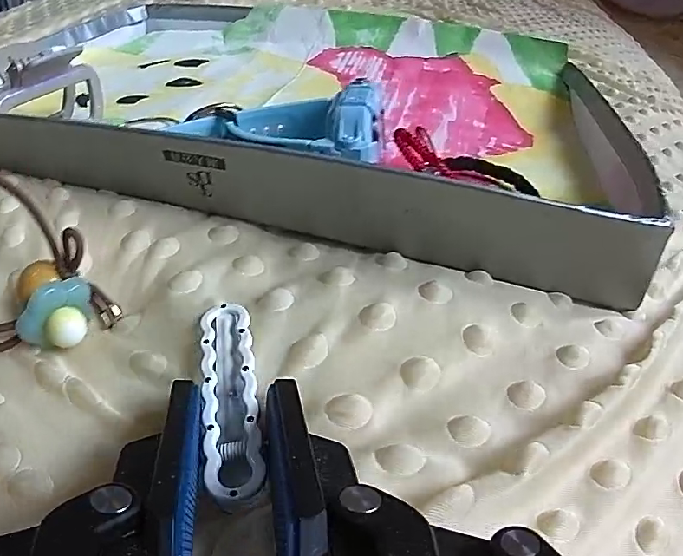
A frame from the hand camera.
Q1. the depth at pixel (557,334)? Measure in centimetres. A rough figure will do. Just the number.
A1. 15

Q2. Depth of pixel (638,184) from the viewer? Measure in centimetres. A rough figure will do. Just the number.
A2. 20

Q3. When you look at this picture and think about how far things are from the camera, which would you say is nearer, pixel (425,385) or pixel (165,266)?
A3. pixel (425,385)

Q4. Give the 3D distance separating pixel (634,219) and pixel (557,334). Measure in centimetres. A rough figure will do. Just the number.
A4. 4

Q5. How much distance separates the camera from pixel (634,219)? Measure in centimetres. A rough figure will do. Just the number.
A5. 15

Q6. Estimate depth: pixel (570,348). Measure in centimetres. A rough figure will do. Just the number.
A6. 15

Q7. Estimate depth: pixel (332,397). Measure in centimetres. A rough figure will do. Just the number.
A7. 13

